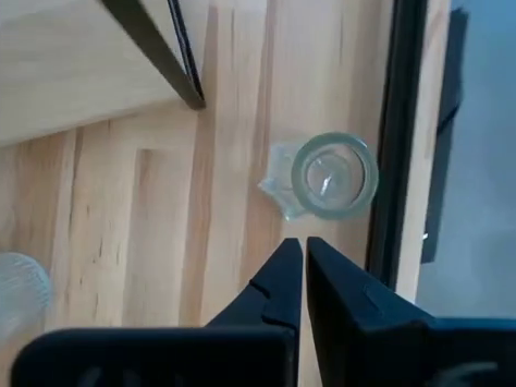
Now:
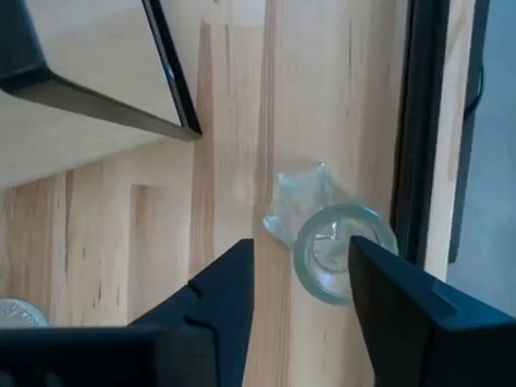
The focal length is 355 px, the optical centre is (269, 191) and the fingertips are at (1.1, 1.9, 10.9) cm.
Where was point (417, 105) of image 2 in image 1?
[398, 90]
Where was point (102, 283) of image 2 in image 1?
[104, 241]
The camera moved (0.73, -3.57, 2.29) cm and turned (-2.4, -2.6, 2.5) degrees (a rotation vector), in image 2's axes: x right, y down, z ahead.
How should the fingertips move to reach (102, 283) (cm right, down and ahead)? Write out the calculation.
Match in image 1: (104, 241)
Lens distortion: small
Corrected for the turn = (104, 241) rotated by (2.4, 2.6, -2.5) degrees = (126, 232)
Disparity in y = 232 − 283 = -51 px
Pixels from centre = 232 − 191 = 41 px
Depth = (focal length × move down − pixels from centre × move ahead) / disparity = (355 × (-3.57) − 41 × 2.29) / (-51) = (-1267.35 − 93.89) / (-51) = -1361.24 / (-51) = 26.7 cm
Right of the camera ≈ -12.7 cm
Down from the camera ≈ 7.0 cm
From the fingertips = (right, down, depth) − fingertips = (-12.7, 7.0, 26.7) − (1.1, 1.9, 10.9) = (-13.8, 5.1, 15.8) cm
Is that point where the fingertips would close? no
